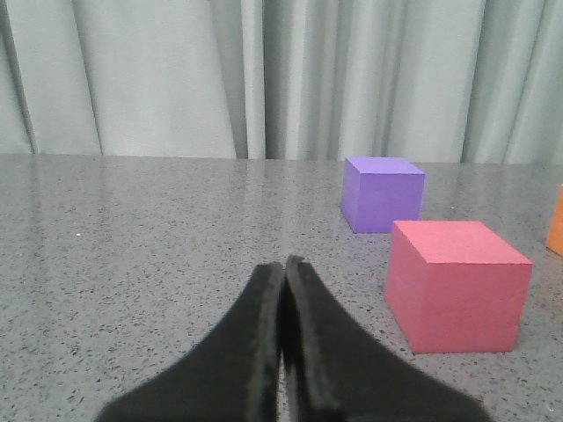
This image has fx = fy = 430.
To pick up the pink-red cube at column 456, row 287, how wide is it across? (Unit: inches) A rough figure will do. 3 in
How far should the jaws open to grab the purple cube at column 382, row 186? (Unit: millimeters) 79 mm
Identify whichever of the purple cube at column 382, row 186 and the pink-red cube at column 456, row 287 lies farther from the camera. the purple cube
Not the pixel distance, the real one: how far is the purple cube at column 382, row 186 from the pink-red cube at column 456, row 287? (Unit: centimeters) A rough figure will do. 17 cm
